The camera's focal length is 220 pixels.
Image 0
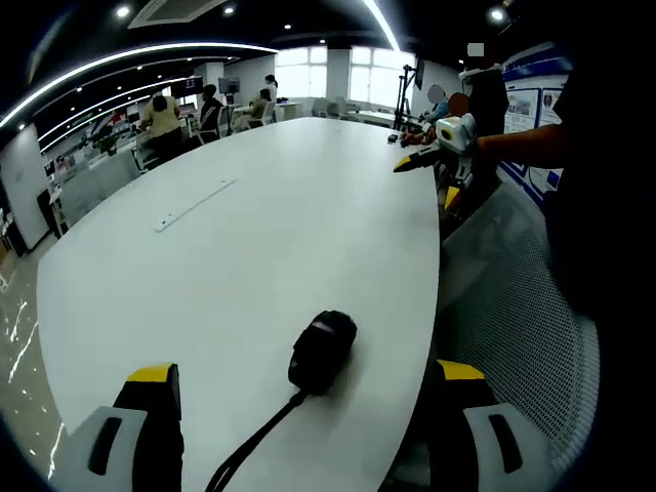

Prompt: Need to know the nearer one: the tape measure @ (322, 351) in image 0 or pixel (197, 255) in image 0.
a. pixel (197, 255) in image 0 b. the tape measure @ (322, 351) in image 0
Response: b. the tape measure @ (322, 351) in image 0

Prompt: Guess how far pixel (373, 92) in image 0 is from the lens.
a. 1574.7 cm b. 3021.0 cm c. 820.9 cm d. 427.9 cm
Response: d. 427.9 cm

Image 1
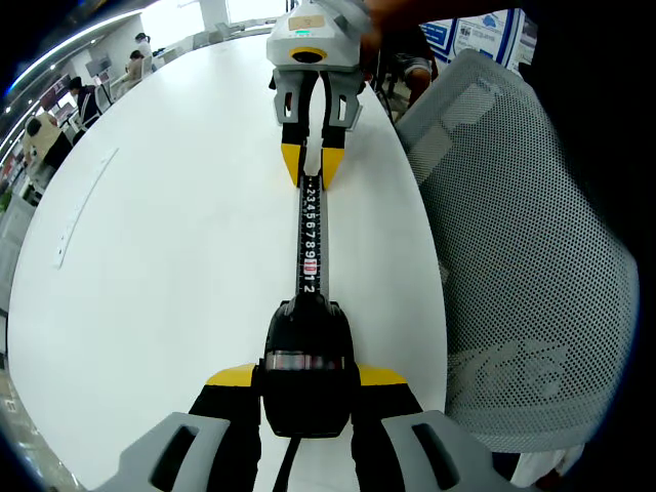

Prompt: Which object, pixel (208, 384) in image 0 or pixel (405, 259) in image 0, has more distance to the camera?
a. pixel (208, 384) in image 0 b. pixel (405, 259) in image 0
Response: b. pixel (405, 259) in image 0

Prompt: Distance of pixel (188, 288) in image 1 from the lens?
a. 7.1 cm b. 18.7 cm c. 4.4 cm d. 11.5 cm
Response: b. 18.7 cm

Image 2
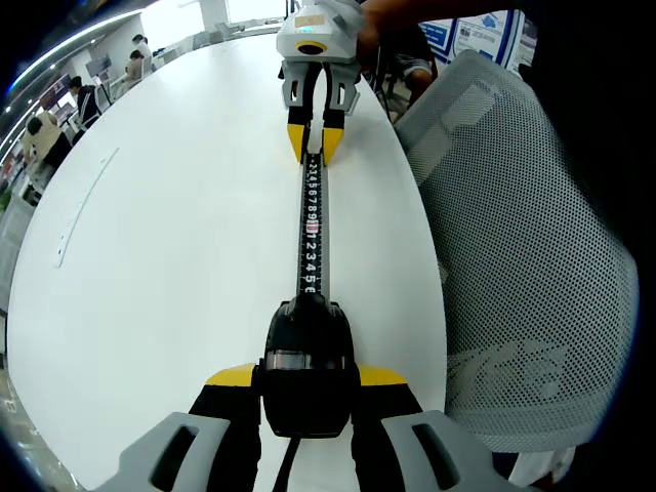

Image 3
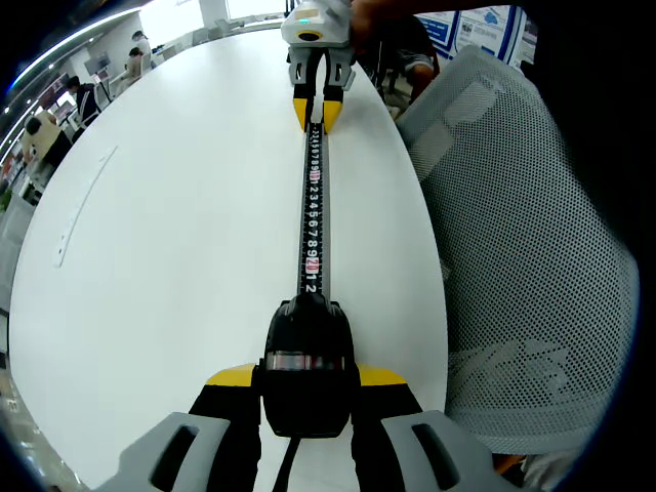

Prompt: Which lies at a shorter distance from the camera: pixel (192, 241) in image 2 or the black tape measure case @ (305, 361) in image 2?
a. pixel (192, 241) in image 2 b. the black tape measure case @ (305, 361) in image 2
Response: b. the black tape measure case @ (305, 361) in image 2

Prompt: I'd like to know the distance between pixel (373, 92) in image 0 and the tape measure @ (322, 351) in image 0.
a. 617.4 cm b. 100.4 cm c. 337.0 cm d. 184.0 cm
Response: a. 617.4 cm

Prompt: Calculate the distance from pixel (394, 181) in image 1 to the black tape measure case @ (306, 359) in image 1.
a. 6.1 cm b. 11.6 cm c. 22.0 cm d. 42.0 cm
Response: c. 22.0 cm

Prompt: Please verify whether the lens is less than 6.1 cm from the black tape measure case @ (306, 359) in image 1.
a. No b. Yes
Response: a. No

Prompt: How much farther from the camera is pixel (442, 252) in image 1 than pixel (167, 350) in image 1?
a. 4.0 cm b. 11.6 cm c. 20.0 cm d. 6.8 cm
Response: d. 6.8 cm

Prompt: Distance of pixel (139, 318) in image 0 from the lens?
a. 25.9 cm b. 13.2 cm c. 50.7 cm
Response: a. 25.9 cm

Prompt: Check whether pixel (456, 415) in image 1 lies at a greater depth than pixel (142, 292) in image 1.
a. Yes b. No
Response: b. No

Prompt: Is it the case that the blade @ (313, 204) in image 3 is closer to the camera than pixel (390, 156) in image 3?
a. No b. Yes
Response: b. Yes

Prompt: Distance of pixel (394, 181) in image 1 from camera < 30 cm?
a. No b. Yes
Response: b. Yes

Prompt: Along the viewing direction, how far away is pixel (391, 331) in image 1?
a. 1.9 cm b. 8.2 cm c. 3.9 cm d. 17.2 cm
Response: d. 17.2 cm

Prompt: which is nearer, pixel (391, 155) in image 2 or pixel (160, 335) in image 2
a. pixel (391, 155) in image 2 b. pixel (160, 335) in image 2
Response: b. pixel (160, 335) in image 2

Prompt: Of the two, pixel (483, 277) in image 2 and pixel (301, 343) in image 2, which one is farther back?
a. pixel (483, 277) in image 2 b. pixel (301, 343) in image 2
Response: a. pixel (483, 277) in image 2

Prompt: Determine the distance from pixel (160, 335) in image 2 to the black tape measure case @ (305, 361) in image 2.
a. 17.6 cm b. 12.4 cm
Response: a. 17.6 cm

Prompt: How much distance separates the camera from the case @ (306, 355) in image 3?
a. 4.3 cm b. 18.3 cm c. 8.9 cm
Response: c. 8.9 cm

